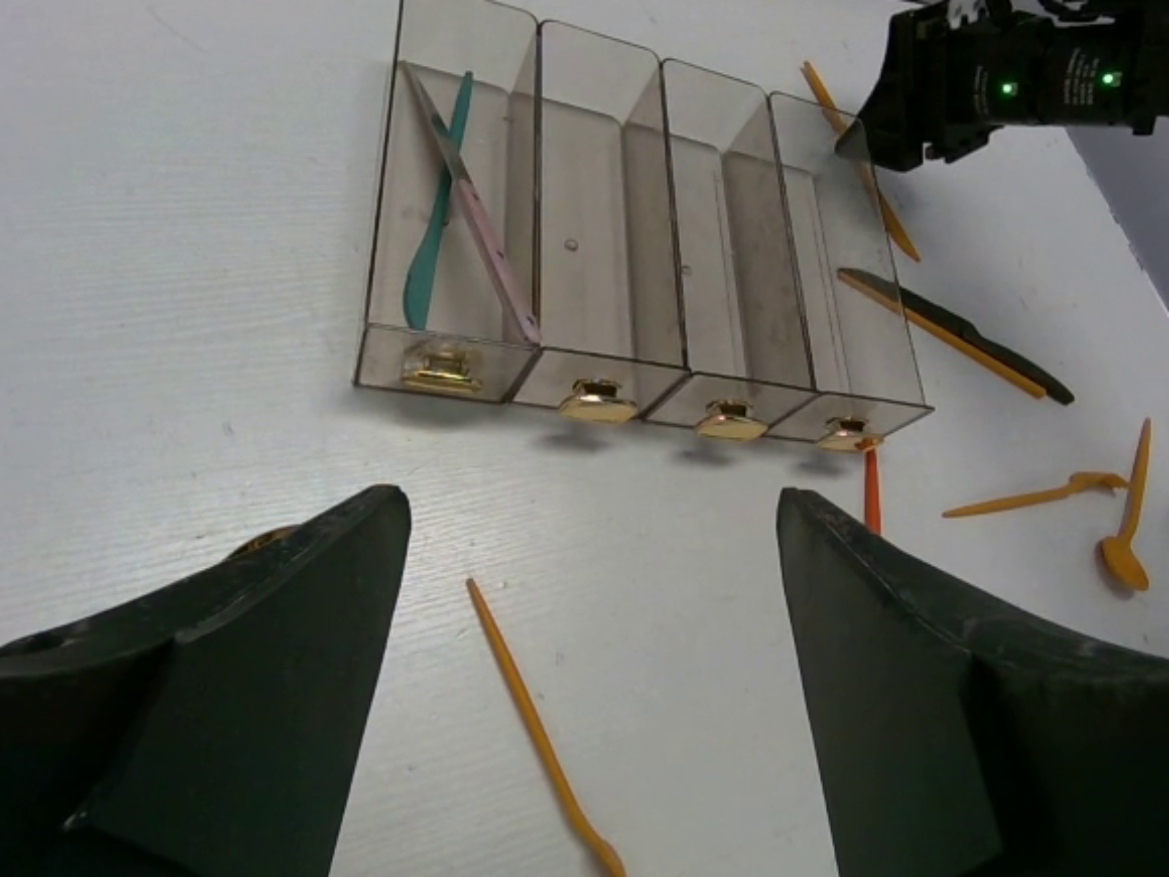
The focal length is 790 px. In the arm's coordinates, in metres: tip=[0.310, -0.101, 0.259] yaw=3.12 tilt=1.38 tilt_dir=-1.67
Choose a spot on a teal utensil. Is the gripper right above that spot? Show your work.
Teal utensil: at (434, 230)
Where the gripper would land: (390, 688)
Error right in the image: about -0.011 m (as if seen from straight overhead; perspective puts the point's pixel right of the landing spot)
Error up in the image: about 0.245 m
Image right, in the arm's axes = (cos(yaw), sin(yaw)) = (cos(3.12), sin(3.12)) = (-1.000, 0.022)
Image up, in the arm's axes = (-sin(yaw), cos(yaw)) = (-0.022, -1.000)
Move = error right * image right + error up * image up = -0.011 * (-1.000, 0.022) + 0.245 * (-0.022, -1.000) = (0.006, -0.245) m
Target = tip + move = (0.310, -0.101) + (0.006, -0.245) = (0.316, -0.346) m
Length of the move = sqrt(0.006^2 + (-0.245)^2) = 0.245 m
Lined up (within 0.02 m)? 0.245 >= 0.02, so no
